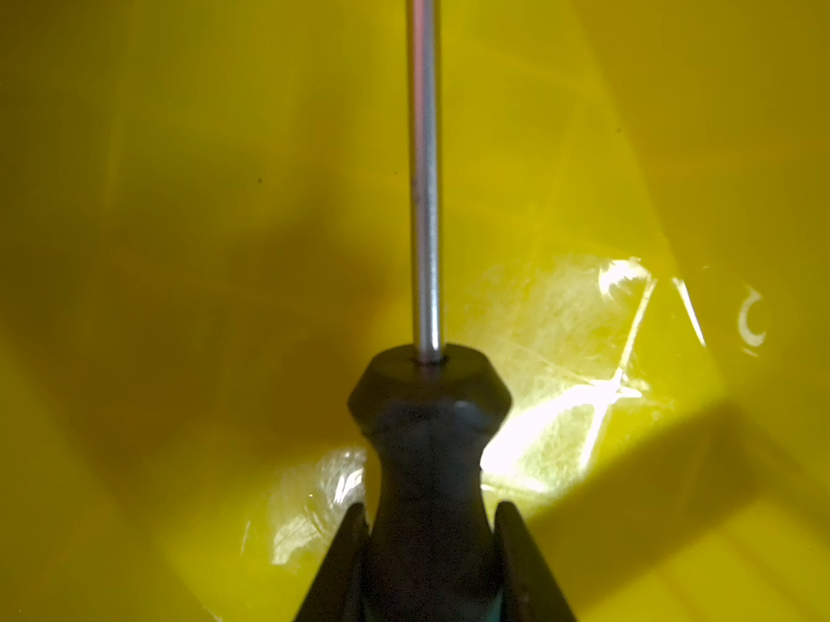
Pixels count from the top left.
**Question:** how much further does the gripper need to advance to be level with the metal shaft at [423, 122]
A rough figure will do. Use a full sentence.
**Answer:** Moving straight along its axis, the tool tip reaches the level of the metal shaft at [423, 122] after 0.01 m.

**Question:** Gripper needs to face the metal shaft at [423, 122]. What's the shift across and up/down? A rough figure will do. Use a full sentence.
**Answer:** The gripper is lined up with the metal shaft at [423, 122] once it moves 0.00 m left and 0.08 m up.

